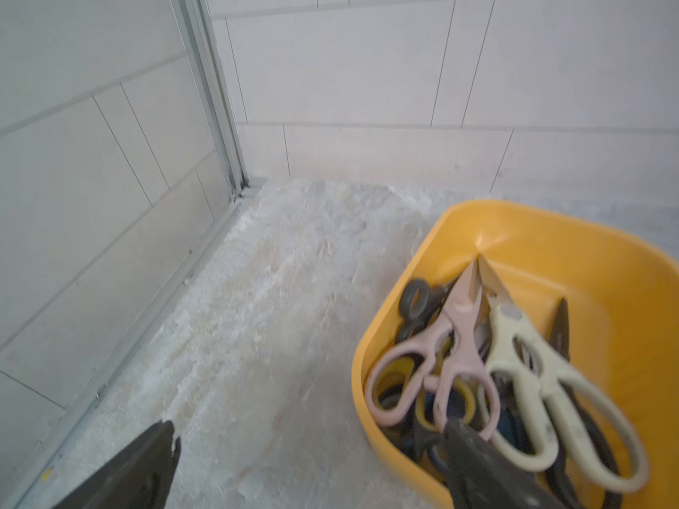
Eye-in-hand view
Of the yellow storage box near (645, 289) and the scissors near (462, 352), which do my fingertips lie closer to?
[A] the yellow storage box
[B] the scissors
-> [B] the scissors
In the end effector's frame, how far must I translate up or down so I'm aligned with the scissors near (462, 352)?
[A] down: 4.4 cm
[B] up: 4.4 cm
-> [A] down: 4.4 cm
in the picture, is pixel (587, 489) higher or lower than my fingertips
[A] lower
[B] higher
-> [A] lower
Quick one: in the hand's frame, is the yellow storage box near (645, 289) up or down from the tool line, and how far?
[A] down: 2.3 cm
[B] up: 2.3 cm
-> [A] down: 2.3 cm
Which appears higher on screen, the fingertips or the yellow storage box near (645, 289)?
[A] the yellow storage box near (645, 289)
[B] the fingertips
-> [A] the yellow storage box near (645, 289)
